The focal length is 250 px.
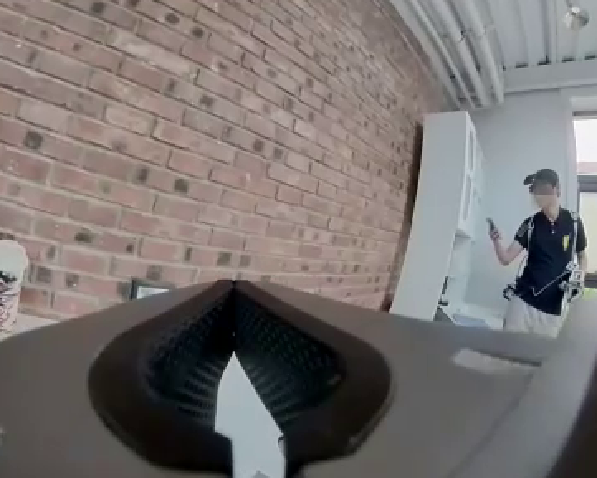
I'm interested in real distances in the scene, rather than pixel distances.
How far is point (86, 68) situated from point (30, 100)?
139 millimetres

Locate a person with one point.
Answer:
[546, 260]

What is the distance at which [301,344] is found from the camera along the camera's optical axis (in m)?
0.08

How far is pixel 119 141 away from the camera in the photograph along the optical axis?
0.42 metres

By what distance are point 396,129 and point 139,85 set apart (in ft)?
4.05

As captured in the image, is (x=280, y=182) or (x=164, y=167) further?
(x=280, y=182)

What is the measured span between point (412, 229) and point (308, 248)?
778 millimetres

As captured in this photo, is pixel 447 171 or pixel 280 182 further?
pixel 447 171

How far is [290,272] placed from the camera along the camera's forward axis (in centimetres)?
89.8

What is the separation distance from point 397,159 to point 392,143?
0.10 m

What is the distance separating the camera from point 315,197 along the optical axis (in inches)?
35.27

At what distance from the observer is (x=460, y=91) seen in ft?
6.50

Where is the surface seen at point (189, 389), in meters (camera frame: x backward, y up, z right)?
(-0.085, -0.057, -0.036)

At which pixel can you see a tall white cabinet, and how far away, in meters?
(435, 217), 1.343 meters

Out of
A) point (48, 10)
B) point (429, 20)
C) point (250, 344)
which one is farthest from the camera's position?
point (429, 20)

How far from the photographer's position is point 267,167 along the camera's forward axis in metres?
0.72

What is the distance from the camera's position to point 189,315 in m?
0.08

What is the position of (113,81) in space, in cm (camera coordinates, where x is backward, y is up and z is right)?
(-36.1, 31.9, -38.5)

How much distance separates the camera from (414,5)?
1.05 metres
